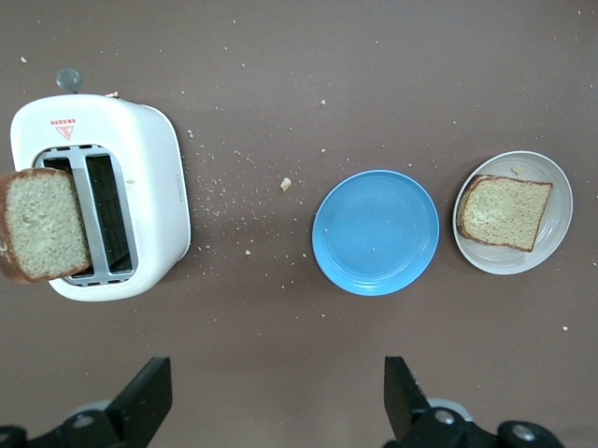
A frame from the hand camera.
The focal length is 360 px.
How far to go forward till I'm level with the toaster located at column 117, row 145? In centimeters, please. Tell me briefly.
Answer: Around 21.3 centimetres forward.
Is the fingertip distance to the bread slice located at column 42, row 233 shorter than 10 centimetres? (Y/N)
Answer: N.
Break down the path from the hand to the blue plate located at column 375, row 237 into its three gripper-frame parts. In centimeters, please. Tell me briefly.
Answer: Approximately 12.5 centimetres to the right, 1.1 centimetres up and 41.2 centimetres forward.
Is the small red warning triangle located at column 65, row 131 less than 20 centimetres from the gripper's fingertips? (Y/N)
Answer: N.
